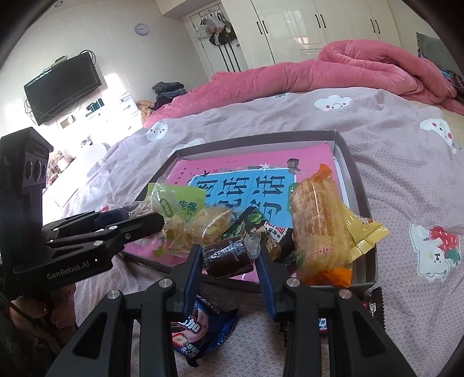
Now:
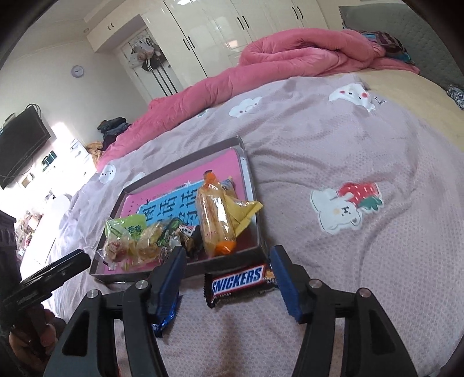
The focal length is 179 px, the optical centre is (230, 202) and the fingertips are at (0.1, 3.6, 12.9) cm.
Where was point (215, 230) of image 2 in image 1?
[331, 247]
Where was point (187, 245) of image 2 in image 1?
[271, 253]
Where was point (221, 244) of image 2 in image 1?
[335, 269]
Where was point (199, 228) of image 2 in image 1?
[292, 235]
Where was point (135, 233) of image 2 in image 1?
[186, 211]
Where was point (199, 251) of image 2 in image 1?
[286, 266]
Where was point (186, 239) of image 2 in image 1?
[271, 245]
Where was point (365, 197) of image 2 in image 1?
[450, 248]
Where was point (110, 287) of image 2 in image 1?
[130, 268]
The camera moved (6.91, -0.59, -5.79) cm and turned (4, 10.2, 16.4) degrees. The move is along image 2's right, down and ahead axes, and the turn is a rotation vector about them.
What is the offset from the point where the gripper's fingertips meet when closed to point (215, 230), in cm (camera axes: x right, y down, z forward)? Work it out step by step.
In image 1: (331, 247)
Lens distortion: too large to triangulate
Depth by eye ≈ 16.8 cm
Right of the camera = (x − centre x) × depth / focal length = (215 − 230) × 16.8 / 179 = -1.4 cm
Down from the camera = (y − centre y) × depth / focal length = (230 − 202) × 16.8 / 179 = 2.6 cm
Offset = (right, down, depth) − fingertips = (-1.4, 2.6, 16.8) − (0.1, 3.6, 12.9) = (-1.5, -1.0, 3.9) cm
Is that point where the fingertips would close? no
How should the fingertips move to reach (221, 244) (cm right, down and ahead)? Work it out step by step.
In image 1: (335, 269)
Lens distortion: too large to triangulate
Depth by eye ≈ 15.6 cm
Right of the camera = (x − centre x) × depth / focal length = (221 − 230) × 15.6 / 179 = -0.8 cm
Down from the camera = (y − centre y) × depth / focal length = (244 − 202) × 15.6 / 179 = 3.7 cm
Offset = (right, down, depth) − fingertips = (-0.8, 3.7, 15.6) − (0.1, 3.6, 12.9) = (-0.9, 0.1, 2.7) cm
Is that point where the fingertips would close? no
